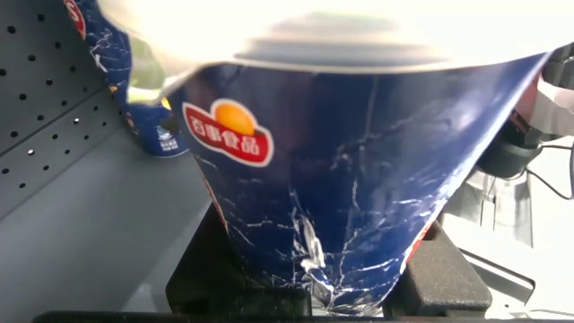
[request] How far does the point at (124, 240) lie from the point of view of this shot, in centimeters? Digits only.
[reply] 27.4
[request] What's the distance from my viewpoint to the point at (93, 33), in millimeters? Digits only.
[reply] 224
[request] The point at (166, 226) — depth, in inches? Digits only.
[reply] 11.3
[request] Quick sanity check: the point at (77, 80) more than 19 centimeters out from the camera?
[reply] Yes.
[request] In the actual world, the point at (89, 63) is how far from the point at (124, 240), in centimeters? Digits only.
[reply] 17.9
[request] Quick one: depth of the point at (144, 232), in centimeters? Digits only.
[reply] 28.1
